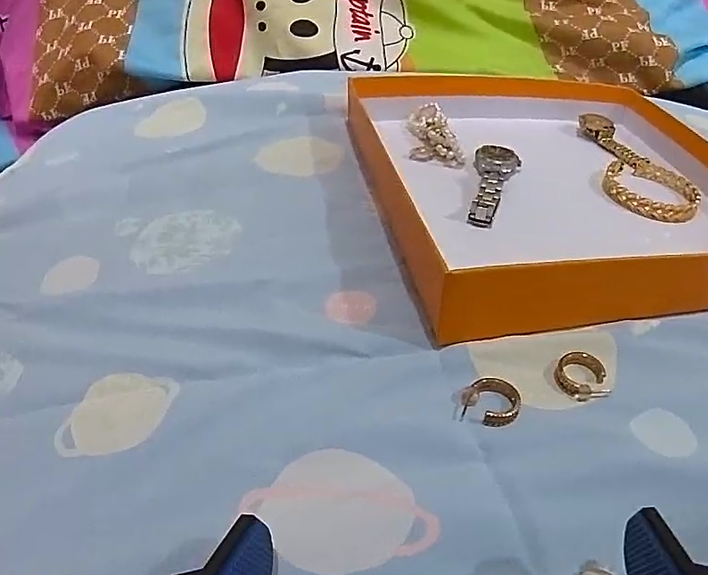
**Is the distance from the camera to the point at (91,354) greater than the distance to the point at (429,547)?**
yep

**Is the distance from the camera to the point at (23,267) greater than the distance to the point at (245,67)?**
nope

**Is the distance from the camera to the point at (420,244) greater than the distance to the point at (63,426)?**
yep

**What's the camera depth reading for the point at (633,555)? A rough figure will do. Tell me briefly.**
The point at (633,555) sits 10 centimetres from the camera.

**How far is it from the point at (633,555) over to the point at (245,67)? A rough figure will do. Tell me briefly.**
Measured point to point, the point at (633,555) and the point at (245,67) are 48 centimetres apart.

